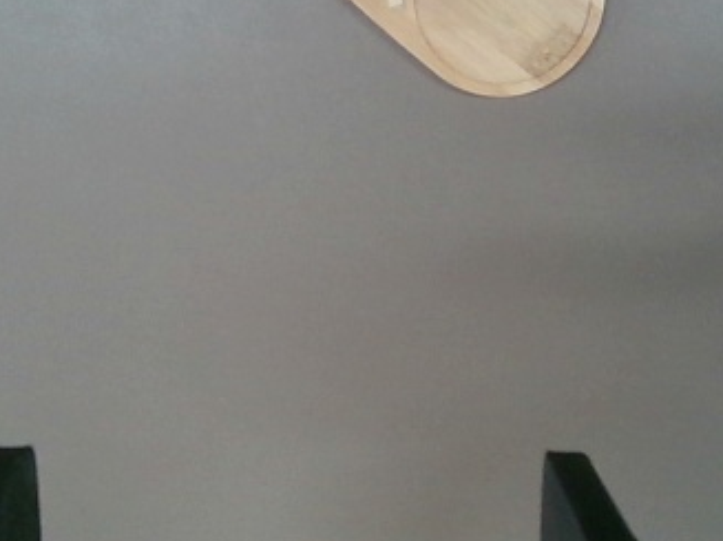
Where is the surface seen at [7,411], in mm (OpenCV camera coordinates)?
(-274, 109, 671)

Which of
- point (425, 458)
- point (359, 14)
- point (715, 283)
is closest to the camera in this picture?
point (359, 14)

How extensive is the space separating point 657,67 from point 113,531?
0.541 metres

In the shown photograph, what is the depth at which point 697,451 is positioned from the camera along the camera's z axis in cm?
66.3

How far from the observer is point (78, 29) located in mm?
594

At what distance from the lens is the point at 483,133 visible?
60.5 centimetres

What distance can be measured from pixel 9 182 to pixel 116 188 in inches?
3.14

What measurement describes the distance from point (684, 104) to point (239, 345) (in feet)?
1.199

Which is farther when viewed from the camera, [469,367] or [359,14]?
[469,367]

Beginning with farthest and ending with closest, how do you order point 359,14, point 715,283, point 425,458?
point 425,458 → point 715,283 → point 359,14

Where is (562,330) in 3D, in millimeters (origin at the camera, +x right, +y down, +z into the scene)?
(147, 43, 641)

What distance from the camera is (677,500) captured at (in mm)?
674

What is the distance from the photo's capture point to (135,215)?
628 mm

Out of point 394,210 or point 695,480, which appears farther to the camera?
point 695,480

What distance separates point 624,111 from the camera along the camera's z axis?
59.8 centimetres

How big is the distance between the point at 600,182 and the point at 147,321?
34.8cm

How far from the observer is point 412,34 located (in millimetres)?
578

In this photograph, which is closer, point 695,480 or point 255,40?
point 255,40

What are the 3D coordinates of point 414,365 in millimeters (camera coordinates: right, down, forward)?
(39, 69, 652)

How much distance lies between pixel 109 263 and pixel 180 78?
0.489 ft

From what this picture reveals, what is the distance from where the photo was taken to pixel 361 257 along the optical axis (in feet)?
2.071

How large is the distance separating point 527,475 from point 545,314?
0.419 feet

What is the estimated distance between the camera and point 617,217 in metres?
0.618
